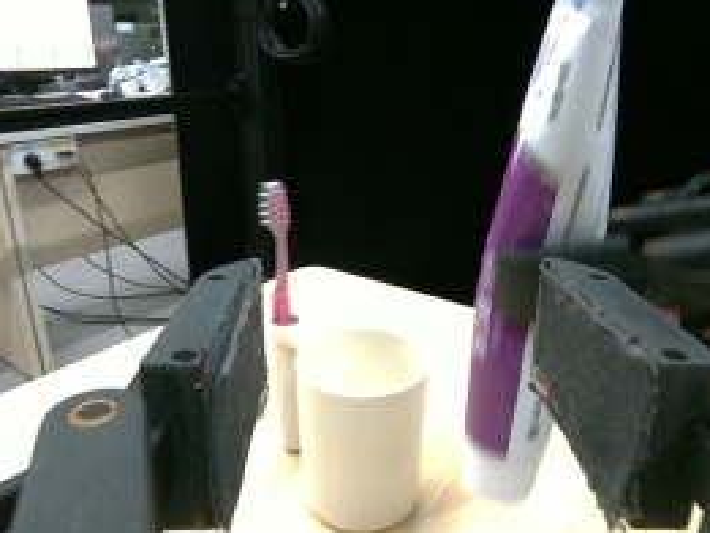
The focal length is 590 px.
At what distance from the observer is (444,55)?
1.138 metres

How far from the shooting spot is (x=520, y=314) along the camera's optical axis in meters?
0.183

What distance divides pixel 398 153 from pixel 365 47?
23.0 cm

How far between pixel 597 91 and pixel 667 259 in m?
0.052

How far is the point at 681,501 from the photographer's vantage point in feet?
0.246

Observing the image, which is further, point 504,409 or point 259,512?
point 259,512

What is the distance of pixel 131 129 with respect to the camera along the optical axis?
1.628 metres

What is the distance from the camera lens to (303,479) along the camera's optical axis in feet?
1.166

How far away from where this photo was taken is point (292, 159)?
1.407 m

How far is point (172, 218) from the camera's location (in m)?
1.799

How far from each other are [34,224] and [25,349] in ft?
1.171

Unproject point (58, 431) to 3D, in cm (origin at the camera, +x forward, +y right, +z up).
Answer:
(6.4, -3.2, -1.8)

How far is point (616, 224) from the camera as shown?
20.2 centimetres

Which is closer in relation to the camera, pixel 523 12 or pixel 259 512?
pixel 259 512

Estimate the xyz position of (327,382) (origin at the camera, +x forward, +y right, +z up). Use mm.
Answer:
(359, -16, -70)

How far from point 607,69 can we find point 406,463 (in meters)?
0.235

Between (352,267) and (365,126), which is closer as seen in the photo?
(365,126)

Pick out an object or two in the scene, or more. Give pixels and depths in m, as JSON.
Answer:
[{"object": "cup", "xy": [363, 425], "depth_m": 0.302}]
